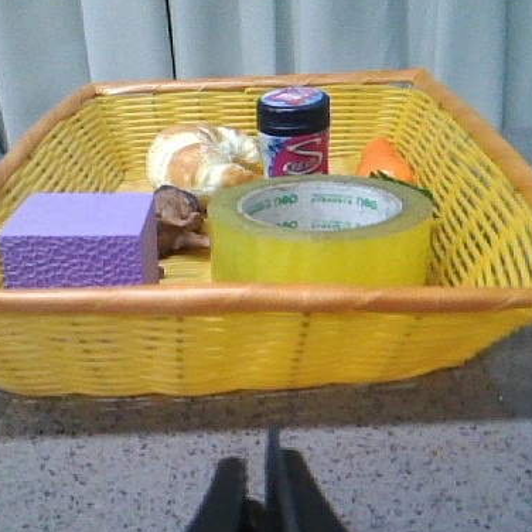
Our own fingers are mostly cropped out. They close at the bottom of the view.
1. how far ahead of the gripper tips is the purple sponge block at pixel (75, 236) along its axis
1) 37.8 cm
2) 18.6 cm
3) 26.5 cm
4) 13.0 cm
2
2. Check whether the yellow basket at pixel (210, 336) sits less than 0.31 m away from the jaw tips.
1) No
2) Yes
2
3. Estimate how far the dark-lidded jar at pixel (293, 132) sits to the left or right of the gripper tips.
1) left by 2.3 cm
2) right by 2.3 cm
2
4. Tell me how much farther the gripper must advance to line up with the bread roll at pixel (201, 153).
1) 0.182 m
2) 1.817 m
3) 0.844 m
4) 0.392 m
4
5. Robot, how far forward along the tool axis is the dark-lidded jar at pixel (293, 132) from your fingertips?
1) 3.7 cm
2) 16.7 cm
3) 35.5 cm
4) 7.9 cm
3
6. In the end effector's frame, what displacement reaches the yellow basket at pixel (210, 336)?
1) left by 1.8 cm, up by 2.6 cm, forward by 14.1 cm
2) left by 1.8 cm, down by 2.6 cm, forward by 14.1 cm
2
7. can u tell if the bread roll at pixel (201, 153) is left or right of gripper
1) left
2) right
1
